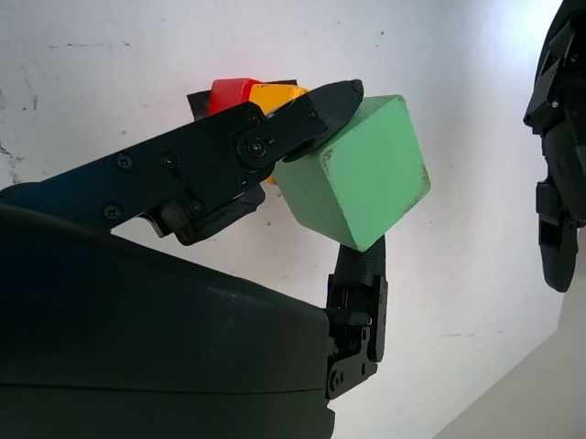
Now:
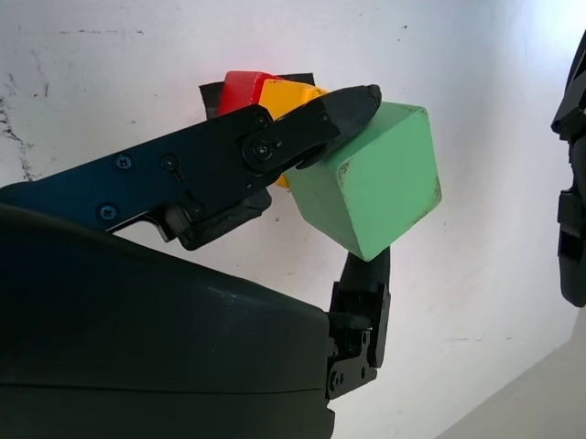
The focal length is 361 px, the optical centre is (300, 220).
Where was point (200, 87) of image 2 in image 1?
[188, 96]
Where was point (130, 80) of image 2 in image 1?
[119, 91]
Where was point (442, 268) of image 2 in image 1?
[431, 265]
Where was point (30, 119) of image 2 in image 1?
[20, 133]
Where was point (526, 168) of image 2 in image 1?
[504, 164]
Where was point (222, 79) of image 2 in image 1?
[209, 87]
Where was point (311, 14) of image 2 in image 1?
[292, 22]
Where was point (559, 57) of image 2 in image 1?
[527, 57]
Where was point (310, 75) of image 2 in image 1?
[294, 81]
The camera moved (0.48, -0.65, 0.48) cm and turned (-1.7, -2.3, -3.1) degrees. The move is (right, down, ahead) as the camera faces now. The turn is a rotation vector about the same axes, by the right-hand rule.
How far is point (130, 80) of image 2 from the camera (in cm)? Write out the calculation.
In image 1: (119, 91)
Lens distortion: small
Corrected for the turn = (119, 91) rotated by (1.7, 2.3, 3.1) degrees = (142, 72)
Disparity in x = 142 - 130 = 12 px
Pixels from centre = 142 - 300 = -158 px
Depth = (focal length · move right - pixels from centre · move ahead) / disparity = (361 · 0.48 - (-158) · 0.48) / 12 = (173.28 - (-75.84)) / 12 = 249.12 / 12 = 20.8 cm
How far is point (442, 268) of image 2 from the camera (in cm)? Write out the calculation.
In image 1: (431, 265)
Lens distortion: small
Corrected for the turn = (431, 265) rotated by (1.7, 2.3, 3.1) degrees = (445, 262)
Disparity in y = 262 - 268 = -6 px, too small to triangulate
Depth ≈ 45.4 cm
